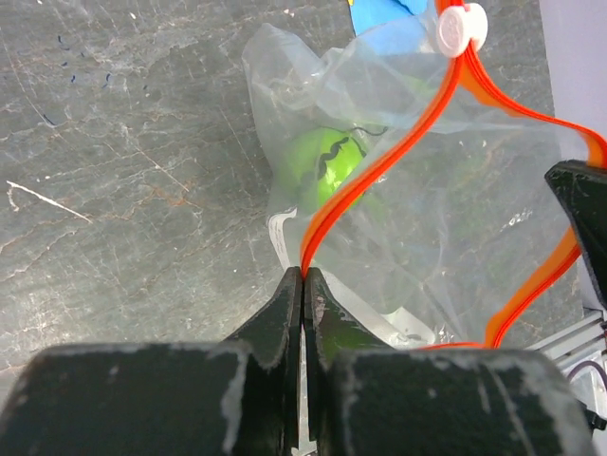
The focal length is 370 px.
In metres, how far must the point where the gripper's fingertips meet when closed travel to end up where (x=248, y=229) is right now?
0.24

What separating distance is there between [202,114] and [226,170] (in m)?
0.06

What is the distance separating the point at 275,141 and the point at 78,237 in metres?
0.21

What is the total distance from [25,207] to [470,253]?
1.671ft

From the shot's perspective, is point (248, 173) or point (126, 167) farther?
point (248, 173)

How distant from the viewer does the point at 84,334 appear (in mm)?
320

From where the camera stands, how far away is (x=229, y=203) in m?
0.38

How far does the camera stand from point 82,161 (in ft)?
1.06

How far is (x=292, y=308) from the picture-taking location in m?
0.10

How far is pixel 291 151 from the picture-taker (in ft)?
1.33

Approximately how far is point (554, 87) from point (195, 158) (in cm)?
61.1

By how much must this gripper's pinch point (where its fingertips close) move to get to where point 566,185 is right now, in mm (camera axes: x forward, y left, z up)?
(46, -139, 41)

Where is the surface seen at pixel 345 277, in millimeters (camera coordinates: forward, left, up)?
(425, -42, -58)

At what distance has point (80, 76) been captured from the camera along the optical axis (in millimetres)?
325

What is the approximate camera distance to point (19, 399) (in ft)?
0.11

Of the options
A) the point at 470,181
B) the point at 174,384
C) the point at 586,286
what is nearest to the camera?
the point at 174,384

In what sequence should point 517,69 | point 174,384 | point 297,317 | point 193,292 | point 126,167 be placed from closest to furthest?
1. point 174,384
2. point 297,317
3. point 126,167
4. point 193,292
5. point 517,69

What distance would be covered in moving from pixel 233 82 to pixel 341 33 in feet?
0.51

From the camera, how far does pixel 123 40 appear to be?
0.34m

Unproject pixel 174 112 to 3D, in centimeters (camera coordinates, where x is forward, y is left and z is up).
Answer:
(35.8, 13.1, 11.1)

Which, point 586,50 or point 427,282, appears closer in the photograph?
point 427,282

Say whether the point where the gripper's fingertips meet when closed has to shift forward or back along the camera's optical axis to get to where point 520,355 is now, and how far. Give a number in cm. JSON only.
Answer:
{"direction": "back", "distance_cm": 11.4}

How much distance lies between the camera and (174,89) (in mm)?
358

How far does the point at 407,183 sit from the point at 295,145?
158 millimetres

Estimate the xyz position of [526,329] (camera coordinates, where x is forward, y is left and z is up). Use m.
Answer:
(0.568, -0.337, -0.158)

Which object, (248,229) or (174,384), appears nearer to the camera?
(174,384)

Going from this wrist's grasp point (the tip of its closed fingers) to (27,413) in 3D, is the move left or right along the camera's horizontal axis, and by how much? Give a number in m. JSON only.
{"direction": "left", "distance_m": 0.022}
